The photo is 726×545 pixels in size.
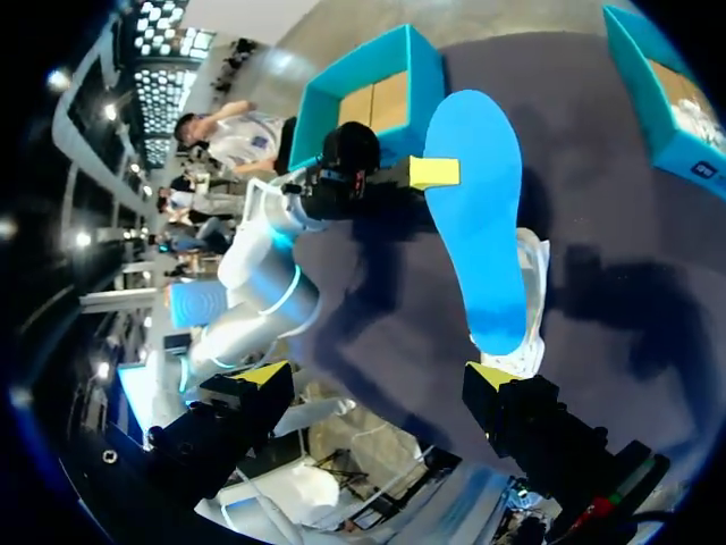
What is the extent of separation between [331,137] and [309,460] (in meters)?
3.63

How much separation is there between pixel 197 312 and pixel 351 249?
2829 millimetres

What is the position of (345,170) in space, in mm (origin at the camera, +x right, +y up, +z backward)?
(-34, 110, -223)

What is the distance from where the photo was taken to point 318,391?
7.075 ft

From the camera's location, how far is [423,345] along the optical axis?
1.589 ft

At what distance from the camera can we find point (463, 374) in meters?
0.43

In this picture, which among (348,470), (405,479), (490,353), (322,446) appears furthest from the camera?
(322,446)

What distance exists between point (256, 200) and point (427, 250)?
32.5 cm

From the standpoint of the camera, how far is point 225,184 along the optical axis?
3386 millimetres

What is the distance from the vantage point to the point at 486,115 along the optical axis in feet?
0.51

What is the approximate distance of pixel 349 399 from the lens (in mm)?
667

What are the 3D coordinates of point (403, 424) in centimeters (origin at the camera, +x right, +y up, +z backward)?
(6.2, -37.3, -53.4)

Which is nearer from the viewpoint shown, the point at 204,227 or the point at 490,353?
the point at 490,353

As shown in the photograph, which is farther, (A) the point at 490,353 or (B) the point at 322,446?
(B) the point at 322,446

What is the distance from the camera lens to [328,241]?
668 mm

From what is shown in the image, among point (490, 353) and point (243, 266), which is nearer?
point (490, 353)

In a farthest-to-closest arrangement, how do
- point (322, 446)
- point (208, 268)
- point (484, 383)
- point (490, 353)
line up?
point (208, 268), point (322, 446), point (490, 353), point (484, 383)

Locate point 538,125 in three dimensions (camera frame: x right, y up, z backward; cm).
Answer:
(28.0, 27.1, -28.5)

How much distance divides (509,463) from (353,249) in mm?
647

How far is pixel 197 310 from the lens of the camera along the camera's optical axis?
7.637ft

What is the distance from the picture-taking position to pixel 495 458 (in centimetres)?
37.1

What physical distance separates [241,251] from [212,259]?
4366mm

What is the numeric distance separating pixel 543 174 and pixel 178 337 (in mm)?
4638
